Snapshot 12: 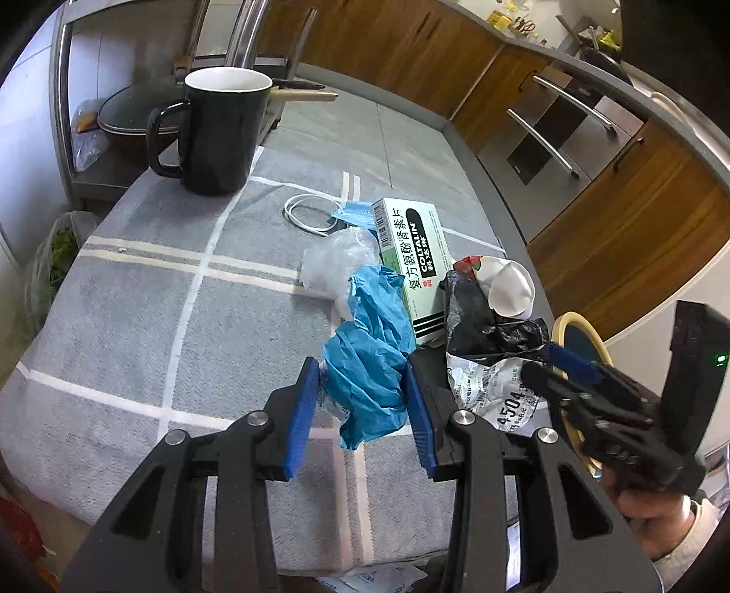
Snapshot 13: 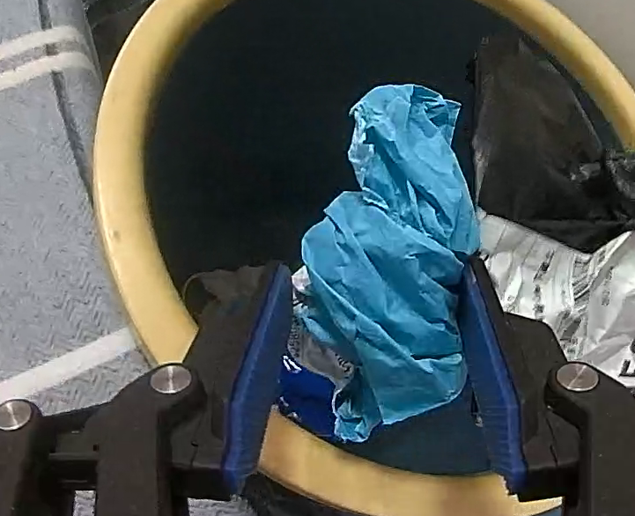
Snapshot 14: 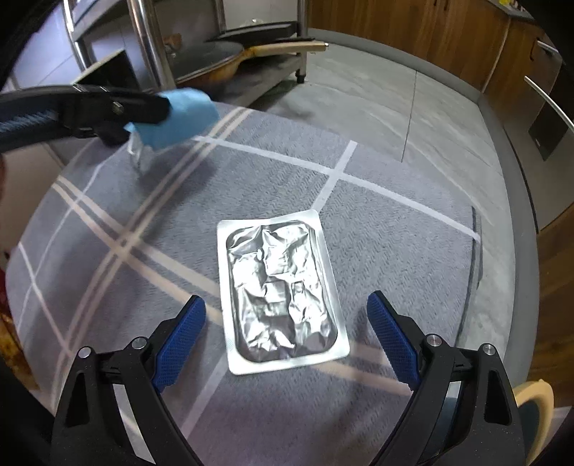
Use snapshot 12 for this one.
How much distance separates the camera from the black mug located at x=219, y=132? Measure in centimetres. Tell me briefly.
Close to 17.8 cm.
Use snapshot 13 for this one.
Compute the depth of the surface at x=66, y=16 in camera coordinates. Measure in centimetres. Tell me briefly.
Roughly 19.5 cm from the viewpoint.
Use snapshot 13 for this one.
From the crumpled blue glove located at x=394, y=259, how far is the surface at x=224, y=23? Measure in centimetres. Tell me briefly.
About 14.0 cm, straight-line.
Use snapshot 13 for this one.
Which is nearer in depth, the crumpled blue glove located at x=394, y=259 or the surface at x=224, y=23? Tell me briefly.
That would be the crumpled blue glove located at x=394, y=259.
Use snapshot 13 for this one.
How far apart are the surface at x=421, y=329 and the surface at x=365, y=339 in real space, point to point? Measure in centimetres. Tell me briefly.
They're about 1.2 cm apart.
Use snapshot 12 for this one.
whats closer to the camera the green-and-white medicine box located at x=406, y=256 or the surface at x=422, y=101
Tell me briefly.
The green-and-white medicine box located at x=406, y=256 sits closer.
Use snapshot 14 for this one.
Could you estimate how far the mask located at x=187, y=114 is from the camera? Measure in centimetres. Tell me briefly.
Roughly 11.2 cm from the viewpoint.
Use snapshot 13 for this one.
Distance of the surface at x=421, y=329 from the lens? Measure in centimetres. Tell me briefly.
Around 10.8 cm.
